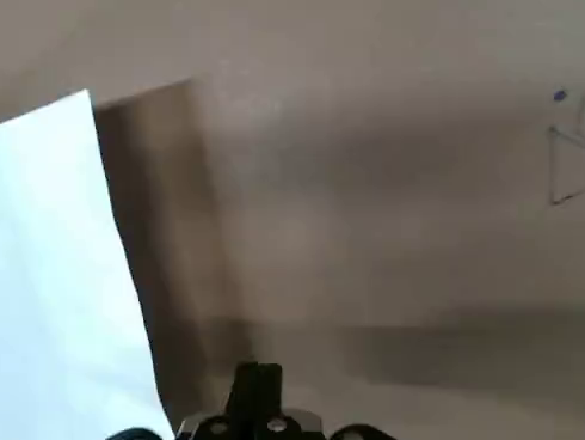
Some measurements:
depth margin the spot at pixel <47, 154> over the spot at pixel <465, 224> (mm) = 63
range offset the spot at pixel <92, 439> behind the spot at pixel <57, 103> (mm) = 73
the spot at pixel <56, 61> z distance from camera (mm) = 206
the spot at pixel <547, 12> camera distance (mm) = 121
